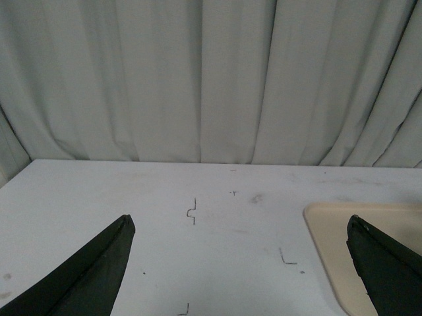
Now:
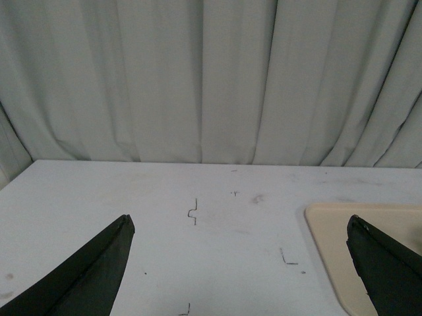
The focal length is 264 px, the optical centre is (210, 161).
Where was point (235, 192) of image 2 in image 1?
[234, 192]
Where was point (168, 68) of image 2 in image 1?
[167, 68]
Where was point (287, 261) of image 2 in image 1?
[286, 261]
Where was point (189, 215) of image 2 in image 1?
[188, 215]
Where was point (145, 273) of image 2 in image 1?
[144, 273]
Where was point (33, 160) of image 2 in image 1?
[31, 159]
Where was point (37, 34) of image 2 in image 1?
[35, 33]
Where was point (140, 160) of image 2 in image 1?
[139, 159]
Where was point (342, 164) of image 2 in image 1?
[341, 164]
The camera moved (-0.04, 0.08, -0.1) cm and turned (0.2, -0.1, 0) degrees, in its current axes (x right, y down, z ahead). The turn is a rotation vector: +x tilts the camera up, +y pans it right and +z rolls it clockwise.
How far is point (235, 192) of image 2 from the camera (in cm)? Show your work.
In image 1: (234, 192)
Lens distortion: small
Corrected for the turn = (234, 192) rotated by (-0.2, 0.1, 0) degrees = (234, 193)
Parallax in x = 234 - 235 = -1 px, too small to triangulate
Depth ≈ 52.9 cm
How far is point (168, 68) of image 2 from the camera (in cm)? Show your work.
In image 1: (167, 68)
Lens distortion: small
Corrected for the turn = (167, 68) rotated by (-0.2, 0.1, 0) degrees = (168, 69)
Parallax in y = 69 - 68 = 1 px, too small to triangulate
Depth ≈ 47.1 cm
